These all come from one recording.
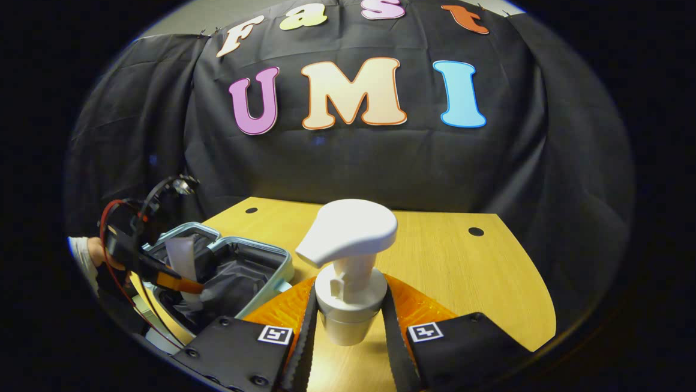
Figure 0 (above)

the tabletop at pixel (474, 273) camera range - 36.6 centimetres
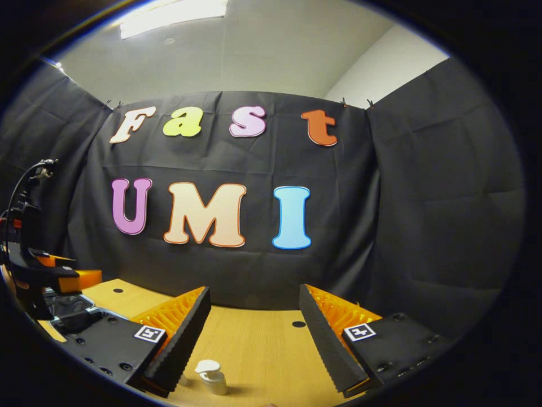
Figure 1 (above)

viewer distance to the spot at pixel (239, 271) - 74.3 centimetres
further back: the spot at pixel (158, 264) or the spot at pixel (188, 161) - The spot at pixel (188, 161)
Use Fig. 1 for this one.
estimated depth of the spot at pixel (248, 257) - 75.8 centimetres
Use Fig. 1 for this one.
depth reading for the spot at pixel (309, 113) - 98.5 centimetres
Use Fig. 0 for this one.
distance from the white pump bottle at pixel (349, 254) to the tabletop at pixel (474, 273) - 46.7 centimetres
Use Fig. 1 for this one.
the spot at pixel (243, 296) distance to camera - 73.1 centimetres
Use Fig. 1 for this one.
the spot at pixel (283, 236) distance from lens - 79.2 centimetres
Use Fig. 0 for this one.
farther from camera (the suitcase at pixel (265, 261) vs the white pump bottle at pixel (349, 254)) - The suitcase
